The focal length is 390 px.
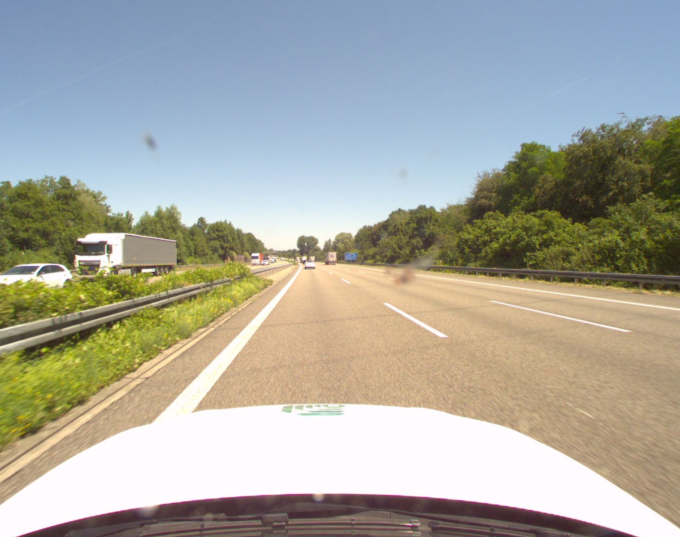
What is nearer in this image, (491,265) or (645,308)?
(645,308)

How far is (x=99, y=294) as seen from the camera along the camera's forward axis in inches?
261

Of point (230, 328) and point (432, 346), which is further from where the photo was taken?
point (230, 328)

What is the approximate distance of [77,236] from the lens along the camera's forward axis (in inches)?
1506

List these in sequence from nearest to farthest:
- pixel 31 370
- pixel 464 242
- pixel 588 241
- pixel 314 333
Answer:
pixel 31 370 → pixel 314 333 → pixel 588 241 → pixel 464 242

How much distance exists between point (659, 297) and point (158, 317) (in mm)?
16247

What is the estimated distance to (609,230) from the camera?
79.7 ft

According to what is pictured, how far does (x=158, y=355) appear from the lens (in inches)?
248

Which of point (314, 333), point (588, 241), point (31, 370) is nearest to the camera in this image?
point (31, 370)

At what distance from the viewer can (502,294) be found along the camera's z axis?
1649cm

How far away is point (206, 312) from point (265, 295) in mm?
7704

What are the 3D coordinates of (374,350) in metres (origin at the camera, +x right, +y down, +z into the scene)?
(0.54, 1.34, 6.60)

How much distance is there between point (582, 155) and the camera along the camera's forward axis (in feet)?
165

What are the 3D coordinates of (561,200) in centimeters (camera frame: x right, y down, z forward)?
(2845, -875, 5318)

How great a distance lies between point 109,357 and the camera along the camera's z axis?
17.0 ft

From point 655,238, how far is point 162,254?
131 ft

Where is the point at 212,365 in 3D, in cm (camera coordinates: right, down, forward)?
(-189, 140, 561)

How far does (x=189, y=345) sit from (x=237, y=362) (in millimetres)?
1726

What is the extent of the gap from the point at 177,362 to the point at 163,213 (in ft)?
225

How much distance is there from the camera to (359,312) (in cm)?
1129

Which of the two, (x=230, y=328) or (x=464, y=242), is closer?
(x=230, y=328)

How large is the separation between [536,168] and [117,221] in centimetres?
6211

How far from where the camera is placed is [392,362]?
5.86 meters
